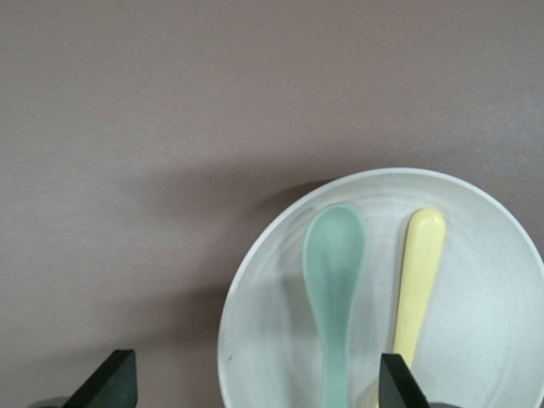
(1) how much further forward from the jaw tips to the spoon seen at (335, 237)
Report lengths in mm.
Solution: 71 mm.
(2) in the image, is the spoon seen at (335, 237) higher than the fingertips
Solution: Yes.
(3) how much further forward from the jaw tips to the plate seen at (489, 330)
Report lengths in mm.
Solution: 100 mm.
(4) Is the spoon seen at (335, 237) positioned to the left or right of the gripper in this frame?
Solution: Right.
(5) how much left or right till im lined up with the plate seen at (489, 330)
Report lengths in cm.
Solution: Right 14 cm.
